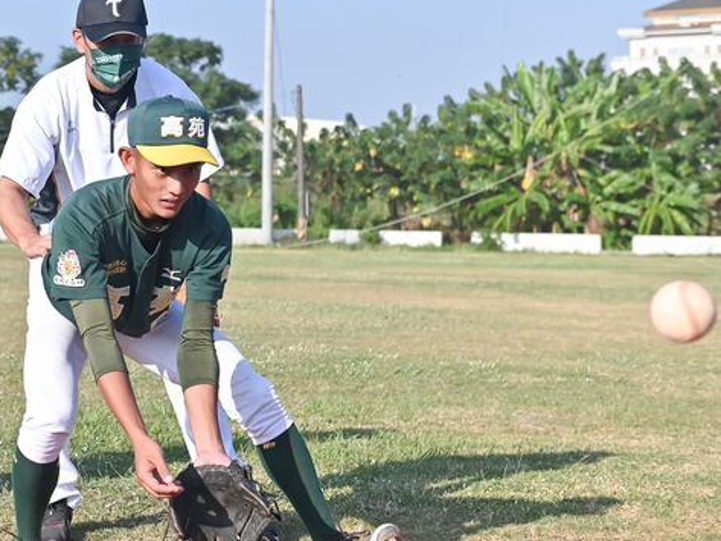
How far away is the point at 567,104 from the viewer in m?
46.6

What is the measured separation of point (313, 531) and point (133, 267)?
1148 mm

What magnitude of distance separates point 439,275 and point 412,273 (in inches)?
30.1

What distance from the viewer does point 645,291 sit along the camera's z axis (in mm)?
24170

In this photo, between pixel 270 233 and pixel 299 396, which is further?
pixel 270 233

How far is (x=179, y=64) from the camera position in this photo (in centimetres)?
5704

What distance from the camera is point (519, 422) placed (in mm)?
9436

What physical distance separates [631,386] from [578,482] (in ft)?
14.9

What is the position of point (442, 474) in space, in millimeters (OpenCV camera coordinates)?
(434, 1076, 7355)

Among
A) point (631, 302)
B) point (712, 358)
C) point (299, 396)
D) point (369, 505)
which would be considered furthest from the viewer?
point (631, 302)

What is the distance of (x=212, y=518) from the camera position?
5.25 meters

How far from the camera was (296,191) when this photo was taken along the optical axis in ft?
164

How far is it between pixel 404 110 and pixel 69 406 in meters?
45.0

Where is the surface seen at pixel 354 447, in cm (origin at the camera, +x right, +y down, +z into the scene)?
(-4, 103, 811)

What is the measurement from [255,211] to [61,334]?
42997mm

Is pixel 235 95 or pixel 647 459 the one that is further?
pixel 235 95

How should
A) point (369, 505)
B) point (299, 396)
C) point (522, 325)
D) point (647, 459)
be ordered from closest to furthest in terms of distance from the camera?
point (369, 505)
point (647, 459)
point (299, 396)
point (522, 325)

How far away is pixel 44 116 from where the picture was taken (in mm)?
5844

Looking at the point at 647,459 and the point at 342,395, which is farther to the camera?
the point at 342,395

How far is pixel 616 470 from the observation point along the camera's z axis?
772cm

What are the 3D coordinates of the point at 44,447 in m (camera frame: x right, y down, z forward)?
(-1.15, 0.65, 5.07)

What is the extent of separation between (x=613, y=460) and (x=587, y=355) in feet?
20.0

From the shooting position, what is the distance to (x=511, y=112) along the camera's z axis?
153 feet
